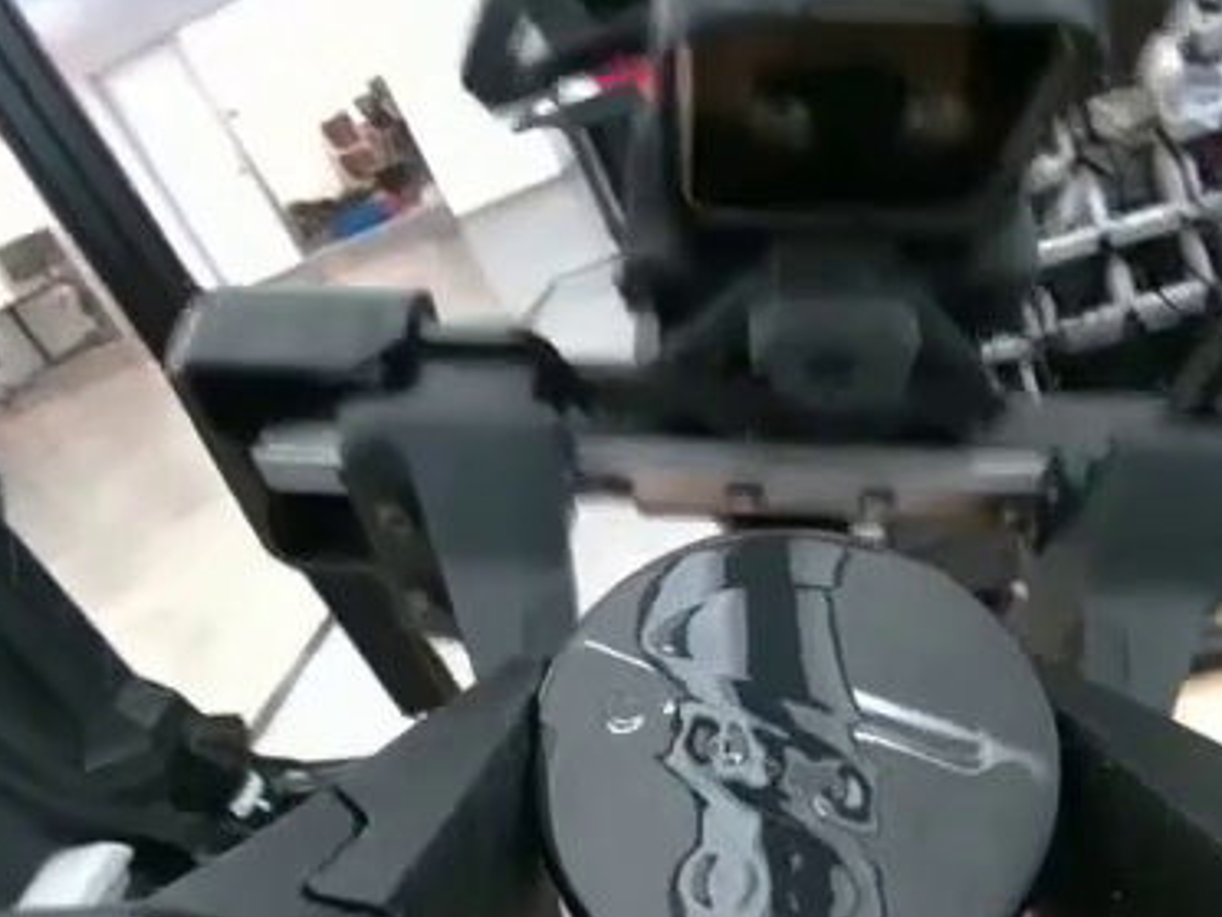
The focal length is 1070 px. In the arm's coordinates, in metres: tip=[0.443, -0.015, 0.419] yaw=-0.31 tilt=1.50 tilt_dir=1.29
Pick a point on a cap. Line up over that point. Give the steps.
Cap: at (799, 754)
Going straight down, the gripper lands at: (771, 697)
Error right in the picture ≈ 0.004 m
Error up in the picture ≈ -0.021 m
Picture right, in the arm's axes = (cos(yaw), sin(yaw)) = (cos(-0.31), sin(-0.31)) = (0.952, -0.305)
Picture up, in the arm's axes = (-sin(yaw), cos(yaw)) = (0.305, 0.952)
Move = error right × picture right + error up × picture up = 0.004 × (0.952, -0.305) + (-0.021) × (0.305, 0.952) = (-0.003, -0.021) m
Goal = tip + move = (0.443, -0.015) + (-0.003, -0.021) = (0.440, -0.036) m
Length of the move = √((-0.003)² + (-0.021)²) = 0.021 m
Lined up before moving (within 0.02 m)? 0.021 ≥ 0.02, so no
